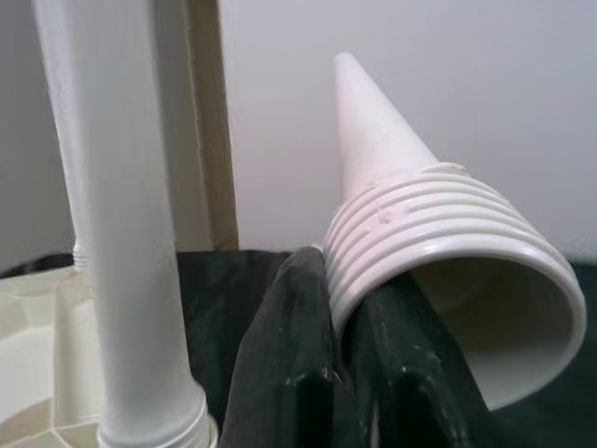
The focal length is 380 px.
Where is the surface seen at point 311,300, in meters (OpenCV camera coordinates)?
(0.002, 0.014, 0.064)

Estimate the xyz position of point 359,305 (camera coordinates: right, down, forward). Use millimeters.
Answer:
(11, 15, 67)

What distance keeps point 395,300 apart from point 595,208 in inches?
16.37

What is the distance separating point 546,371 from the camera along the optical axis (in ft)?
0.241

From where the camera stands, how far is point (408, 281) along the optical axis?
6.5 centimetres

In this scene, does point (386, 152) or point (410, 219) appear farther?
point (386, 152)

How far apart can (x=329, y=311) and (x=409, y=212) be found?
23 millimetres

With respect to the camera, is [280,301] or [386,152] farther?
[386,152]

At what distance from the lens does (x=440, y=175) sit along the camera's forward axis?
0.077 m

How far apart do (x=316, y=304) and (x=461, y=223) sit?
28mm

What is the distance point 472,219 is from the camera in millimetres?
66

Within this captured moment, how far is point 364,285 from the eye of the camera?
6.6 centimetres

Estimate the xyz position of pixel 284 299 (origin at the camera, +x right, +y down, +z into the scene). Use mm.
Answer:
(-3, 14, 66)

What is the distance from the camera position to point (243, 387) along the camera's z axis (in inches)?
2.42

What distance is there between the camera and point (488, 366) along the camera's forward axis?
3.30 inches

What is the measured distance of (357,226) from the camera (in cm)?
7.7

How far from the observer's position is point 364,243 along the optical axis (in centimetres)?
7.1

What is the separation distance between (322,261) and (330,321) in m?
0.016

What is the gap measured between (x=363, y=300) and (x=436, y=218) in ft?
0.063
